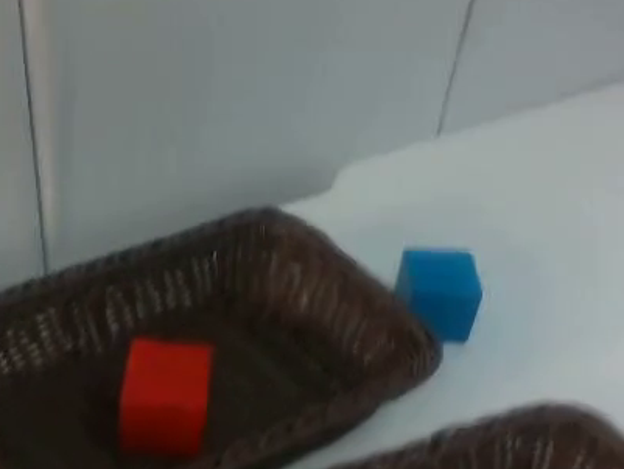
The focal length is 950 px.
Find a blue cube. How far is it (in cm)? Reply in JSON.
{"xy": [441, 289], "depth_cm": 65.5}
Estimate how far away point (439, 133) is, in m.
0.90
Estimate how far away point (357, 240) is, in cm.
77.3
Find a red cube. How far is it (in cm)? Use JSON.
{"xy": [167, 377], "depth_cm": 54.8}
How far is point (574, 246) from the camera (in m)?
0.78
